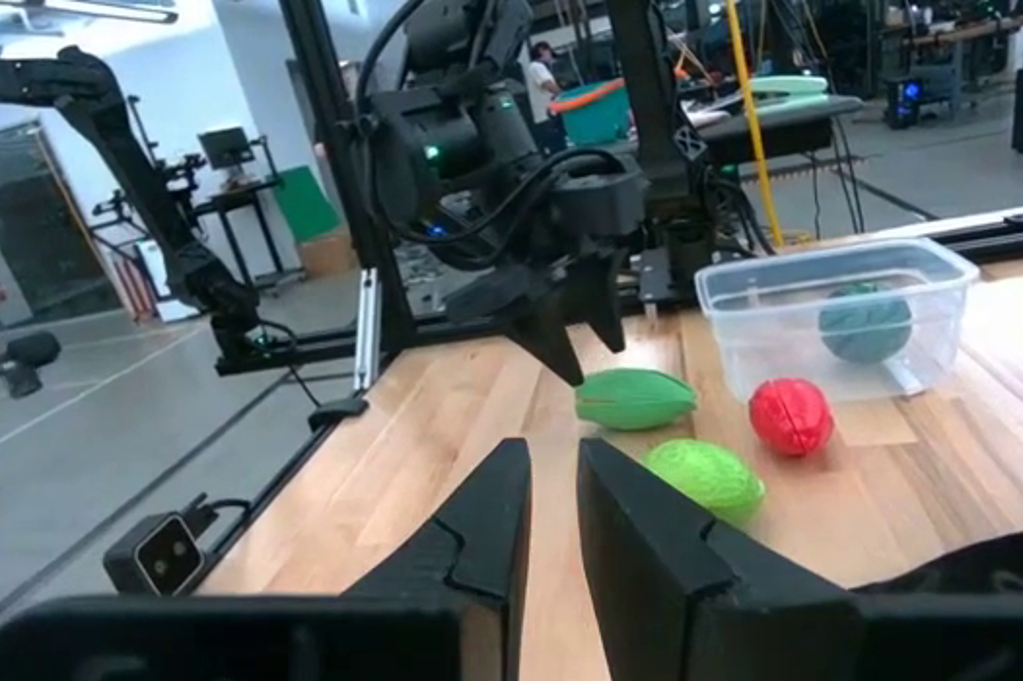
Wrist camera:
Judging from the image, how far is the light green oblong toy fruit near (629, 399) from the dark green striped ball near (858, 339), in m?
approximately 0.157 m
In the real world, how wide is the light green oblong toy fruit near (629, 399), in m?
approximately 0.043 m
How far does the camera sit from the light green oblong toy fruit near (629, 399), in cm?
approximately 45.8 cm
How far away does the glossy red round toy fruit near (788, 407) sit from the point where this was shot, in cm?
approximately 39.4 cm
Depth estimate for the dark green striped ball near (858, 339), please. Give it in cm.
approximately 42.1 cm
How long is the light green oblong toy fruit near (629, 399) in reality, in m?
approximately 0.084 m
